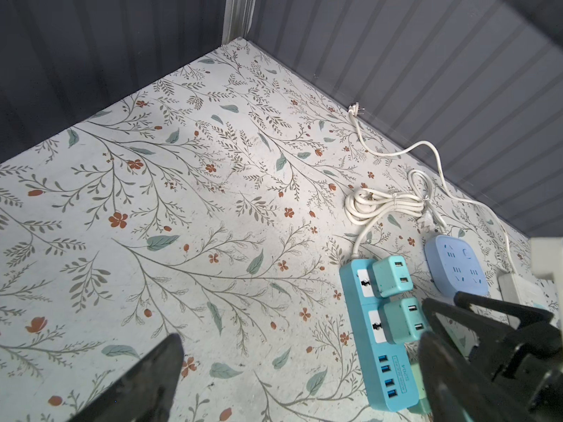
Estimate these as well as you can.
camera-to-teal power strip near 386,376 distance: 25.6 cm
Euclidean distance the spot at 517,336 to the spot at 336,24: 56.9 cm
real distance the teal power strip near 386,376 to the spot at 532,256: 18.2 cm
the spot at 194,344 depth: 24.5 cm
